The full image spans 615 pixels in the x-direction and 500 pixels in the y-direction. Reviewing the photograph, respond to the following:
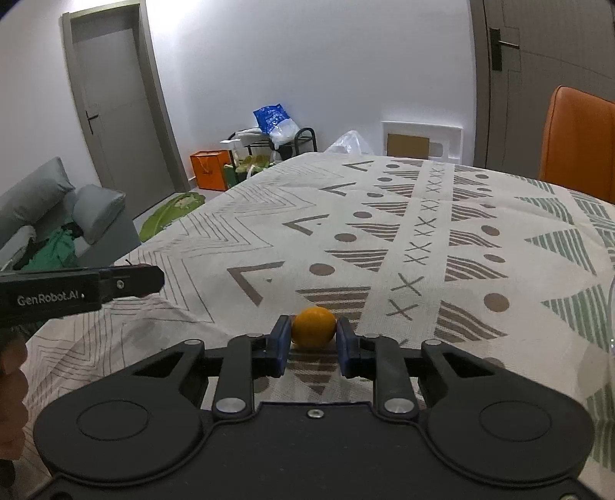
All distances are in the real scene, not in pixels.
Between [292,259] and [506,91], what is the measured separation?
1.493 metres

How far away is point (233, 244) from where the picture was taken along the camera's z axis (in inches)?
10.33

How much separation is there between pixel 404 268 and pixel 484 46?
1.479 meters

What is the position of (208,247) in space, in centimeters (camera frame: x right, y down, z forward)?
(-10.4, -0.6, 26.4)

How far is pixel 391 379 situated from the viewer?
0.068 meters

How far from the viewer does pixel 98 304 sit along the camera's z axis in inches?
4.37

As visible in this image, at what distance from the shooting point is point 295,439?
47 mm

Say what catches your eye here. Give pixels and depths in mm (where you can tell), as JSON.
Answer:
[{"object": "small orange fruit", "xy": [313, 327], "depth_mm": 136}, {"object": "grey sofa", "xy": [58, 215]}]

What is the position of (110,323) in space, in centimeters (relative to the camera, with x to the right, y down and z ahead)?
(-17.6, 6.0, 19.6)

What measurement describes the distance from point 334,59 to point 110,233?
5.101ft

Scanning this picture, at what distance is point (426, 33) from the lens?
3.478 ft

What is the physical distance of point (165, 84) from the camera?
1.975 metres

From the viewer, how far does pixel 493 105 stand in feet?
3.624

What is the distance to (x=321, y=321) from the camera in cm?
13.7

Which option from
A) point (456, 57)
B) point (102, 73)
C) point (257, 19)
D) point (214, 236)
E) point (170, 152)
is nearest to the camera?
point (214, 236)

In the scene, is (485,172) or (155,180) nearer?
(485,172)

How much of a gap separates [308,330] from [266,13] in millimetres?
2039

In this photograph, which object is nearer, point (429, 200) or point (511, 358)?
point (511, 358)
